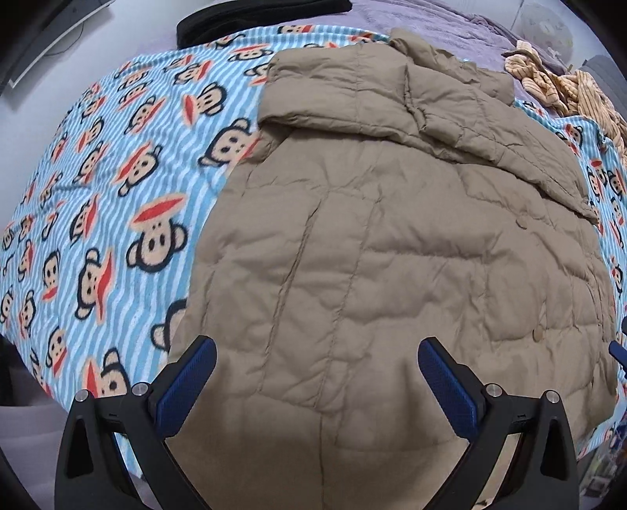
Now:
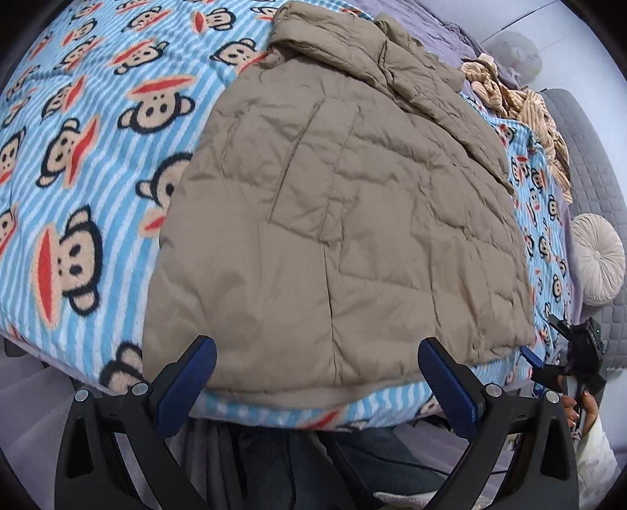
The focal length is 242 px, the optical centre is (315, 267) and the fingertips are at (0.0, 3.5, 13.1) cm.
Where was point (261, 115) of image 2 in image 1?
[237, 261]
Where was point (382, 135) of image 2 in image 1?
[409, 236]
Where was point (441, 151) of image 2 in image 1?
[503, 219]
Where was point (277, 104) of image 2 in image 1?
[257, 234]
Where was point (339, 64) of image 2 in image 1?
[344, 128]
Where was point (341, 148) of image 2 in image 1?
[349, 277]
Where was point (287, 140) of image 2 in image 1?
[275, 284]
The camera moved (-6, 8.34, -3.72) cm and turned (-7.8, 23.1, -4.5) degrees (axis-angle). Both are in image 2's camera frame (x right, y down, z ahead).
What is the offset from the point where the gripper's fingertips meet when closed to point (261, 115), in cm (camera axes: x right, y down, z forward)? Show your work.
Match in image 1: (237, 261)
Lens distortion: noticeable, but triangulation still works here
Without the rotation = (237, 261) rotated by (7.8, -23.1, 4.5) degrees = (105, 209)
Shift in x = 105 − 261 = -156 px
Pixels from centre = 105 − 315 = -210 px
Depth = (focal length × move right − pixels from centre × move ahead) ÷ shift = (242 × (-6) − (-210) × (-3.72)) ÷ (-156) = (-1452 − 781.2) ÷ (-156) = -2233.2 ÷ (-156) = 14.3 cm
Right of the camera ≈ -3.8 cm
Down from the camera ≈ -10.7 cm
Offset = (right, down, depth) − fingertips = (-3.8, -10.7, 14.3) − (0.0, 3.5, 13.1) = (-3.8, -14.2, 1.2) cm
Between the fingers? no
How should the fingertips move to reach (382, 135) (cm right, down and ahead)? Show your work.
Match in image 1: (409, 236)
Lens distortion: too large to triangulate
Depth ≈ 20.0 cm
Right of the camera ≈ 6.4 cm
Down from the camera ≈ -12.7 cm
Offset = (right, down, depth) − fingertips = (6.4, -12.7, 20.0) − (0.0, 3.5, 13.1) = (6.4, -16.2, 6.9) cm
Between the fingers? no
